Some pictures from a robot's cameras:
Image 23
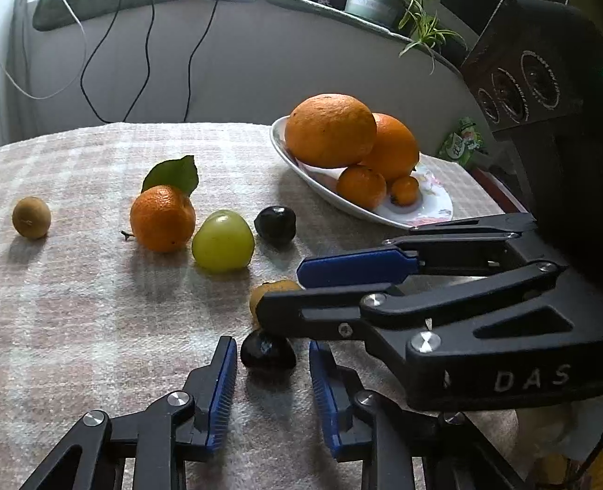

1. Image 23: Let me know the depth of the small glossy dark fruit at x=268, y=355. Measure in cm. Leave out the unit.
10.6
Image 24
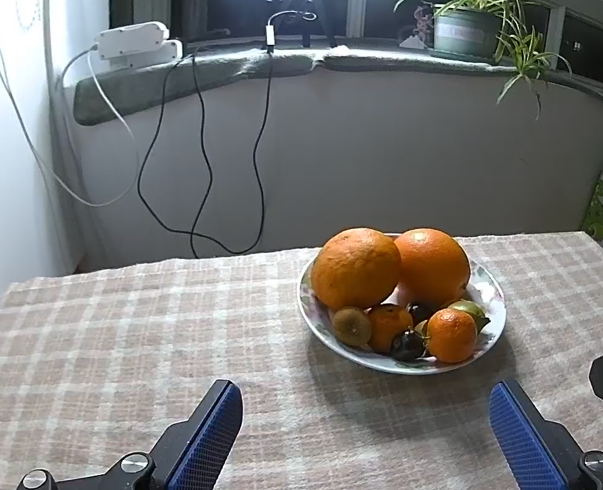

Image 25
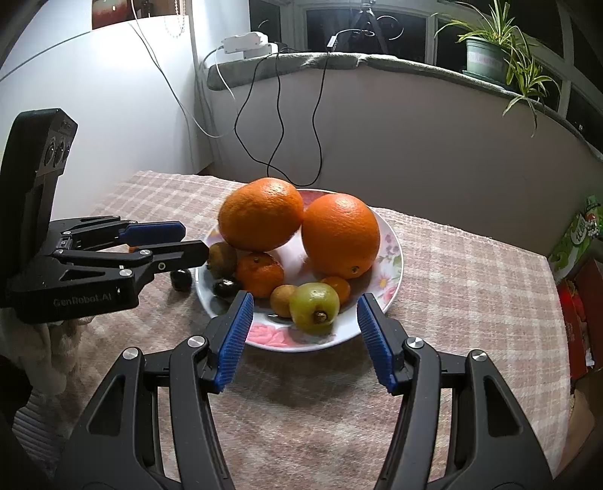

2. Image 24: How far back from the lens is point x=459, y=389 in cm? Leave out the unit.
25.7
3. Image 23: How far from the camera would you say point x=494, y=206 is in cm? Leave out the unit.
40.8
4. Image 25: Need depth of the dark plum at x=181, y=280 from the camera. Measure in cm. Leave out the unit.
19.3
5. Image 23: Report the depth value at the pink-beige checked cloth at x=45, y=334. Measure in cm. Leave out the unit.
9.0
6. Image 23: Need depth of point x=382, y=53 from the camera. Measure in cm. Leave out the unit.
55.8
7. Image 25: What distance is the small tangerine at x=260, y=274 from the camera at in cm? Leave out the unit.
17.1
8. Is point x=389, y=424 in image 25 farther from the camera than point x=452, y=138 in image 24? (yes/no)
No
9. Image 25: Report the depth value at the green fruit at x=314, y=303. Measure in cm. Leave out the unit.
13.8
